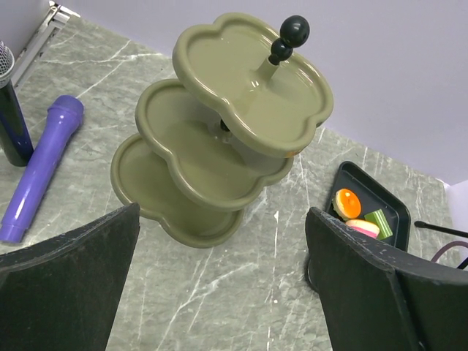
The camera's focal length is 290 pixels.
(1) If the frame stays fixed, which way must the picture move to put the purple handle in the centre, left or right?
Solution: right
(2) Do you agree or disagree: the gripper isn't to the right of the purple handle in the wrist camera image.
Solution: disagree
